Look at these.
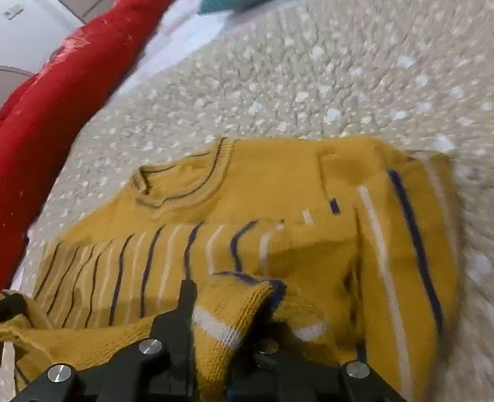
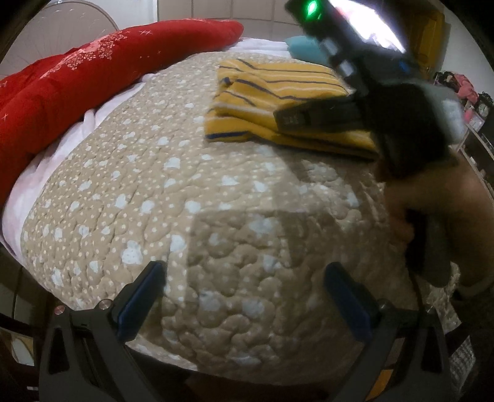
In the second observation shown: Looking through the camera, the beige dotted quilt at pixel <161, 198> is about 13.6 cm away.
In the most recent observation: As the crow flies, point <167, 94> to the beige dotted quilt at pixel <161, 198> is 23.5 cm.
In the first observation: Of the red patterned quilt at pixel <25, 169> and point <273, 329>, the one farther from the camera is the red patterned quilt at pixel <25, 169>.
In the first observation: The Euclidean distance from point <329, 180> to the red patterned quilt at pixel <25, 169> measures 57.6 cm.
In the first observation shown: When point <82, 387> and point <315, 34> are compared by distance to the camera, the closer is point <82, 387>.
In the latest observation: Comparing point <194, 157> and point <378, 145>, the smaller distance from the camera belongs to point <378, 145>.
